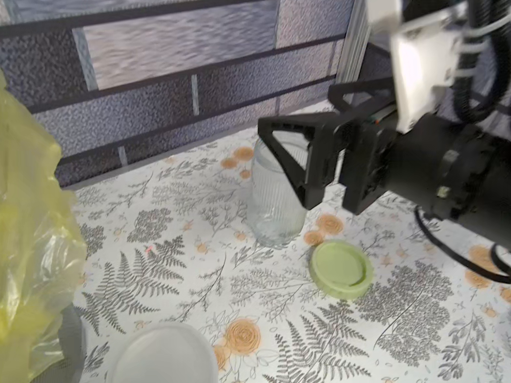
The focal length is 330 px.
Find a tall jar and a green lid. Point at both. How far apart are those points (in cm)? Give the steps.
Tall jar: pixel (275, 209), depth ≈ 39.8 cm
Green lid: pixel (339, 264), depth ≈ 43.7 cm
Difference in the image plane ≈ 11.2 cm
Depth difference = 43.7 - 39.8 = 3.9 cm
Distance = sqrt(difference in the image plane^2 + depth difference^2) = sqrt(11.2^2 + 3.9^2) = 11.9 cm
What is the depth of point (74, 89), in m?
0.48
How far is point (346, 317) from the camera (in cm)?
39.3
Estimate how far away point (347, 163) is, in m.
0.22
